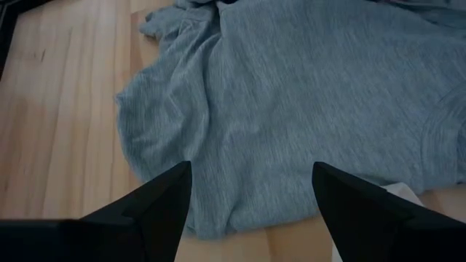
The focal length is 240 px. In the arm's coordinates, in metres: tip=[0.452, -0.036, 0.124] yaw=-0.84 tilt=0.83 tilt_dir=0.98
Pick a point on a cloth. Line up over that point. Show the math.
Cloth: pixel (291, 95)
Going straight down, the gripper lands at: (281, 209)
Gap right in the picture ~ 0.021 m
Gap up in the picture ~ 0.112 m
Picture right, in the arm's axes = (cos(yaw), sin(yaw)) = (cos(-0.84), sin(-0.84)) = (0.667, -0.745)
Picture up, in the arm's axes = (-sin(yaw), cos(yaw)) = (0.745, 0.667)
Move = gap right * picture right + gap up * picture up = 0.021 * (0.667, -0.745) + 0.112 * (0.745, 0.667) = (0.097, 0.059) m
Target = tip + move = (0.452, -0.036) + (0.097, 0.059) = (0.549, 0.023) m
Distance to move = sqrt(0.097**2 + 0.059**2) = 0.114 m
Lined up before moving (within 0.02 m)? 0.114 >= 0.02, so no
